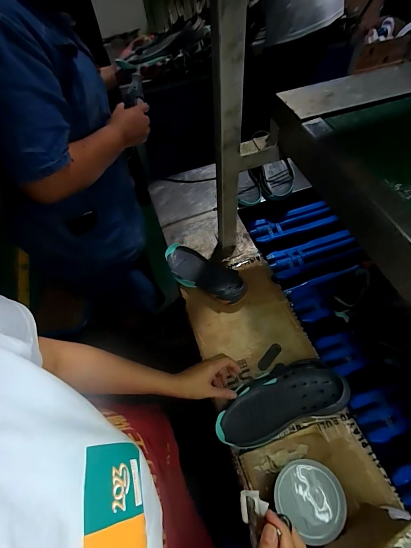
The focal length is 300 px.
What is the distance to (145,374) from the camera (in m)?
0.496

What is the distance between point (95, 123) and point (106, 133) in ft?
0.200

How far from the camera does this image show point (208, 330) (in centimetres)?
71.7

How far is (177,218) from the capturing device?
92.8cm

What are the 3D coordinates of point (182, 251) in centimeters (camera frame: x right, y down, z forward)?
(-6.6, -6.3, 84.6)

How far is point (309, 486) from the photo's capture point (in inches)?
19.85

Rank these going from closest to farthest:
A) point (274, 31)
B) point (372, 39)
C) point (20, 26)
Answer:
1. point (20, 26)
2. point (274, 31)
3. point (372, 39)

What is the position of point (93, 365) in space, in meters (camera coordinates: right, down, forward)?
(-0.172, 0.140, 0.458)

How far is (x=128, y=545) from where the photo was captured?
23.3cm

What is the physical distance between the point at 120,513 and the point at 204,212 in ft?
2.598

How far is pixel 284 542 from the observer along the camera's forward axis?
0.989ft

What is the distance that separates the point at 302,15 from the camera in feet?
3.413

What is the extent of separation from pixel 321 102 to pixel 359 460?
2.146 ft

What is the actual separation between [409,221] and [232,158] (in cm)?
34.2

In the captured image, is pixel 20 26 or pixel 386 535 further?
pixel 20 26

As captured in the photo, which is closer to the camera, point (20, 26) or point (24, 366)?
point (24, 366)

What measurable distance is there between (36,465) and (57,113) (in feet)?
1.772

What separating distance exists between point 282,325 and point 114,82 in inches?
32.50

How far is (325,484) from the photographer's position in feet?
1.642

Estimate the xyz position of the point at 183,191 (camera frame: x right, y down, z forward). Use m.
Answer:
(-0.073, -0.268, 0.973)

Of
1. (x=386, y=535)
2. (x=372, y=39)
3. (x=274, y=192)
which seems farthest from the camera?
(x=372, y=39)

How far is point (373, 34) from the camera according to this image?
6.615 ft

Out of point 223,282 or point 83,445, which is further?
point 223,282
